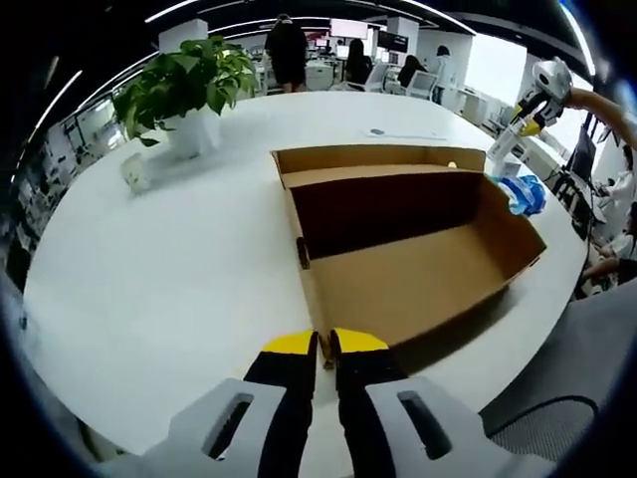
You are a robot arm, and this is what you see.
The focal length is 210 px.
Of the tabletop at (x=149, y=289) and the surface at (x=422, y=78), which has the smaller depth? the tabletop at (x=149, y=289)
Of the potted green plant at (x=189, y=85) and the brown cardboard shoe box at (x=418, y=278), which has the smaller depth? the brown cardboard shoe box
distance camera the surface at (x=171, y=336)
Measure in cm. 17.5 cm
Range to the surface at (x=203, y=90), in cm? 29.9 cm
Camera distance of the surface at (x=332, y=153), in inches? 13.2 in
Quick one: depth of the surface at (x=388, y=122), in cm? 57.5 cm
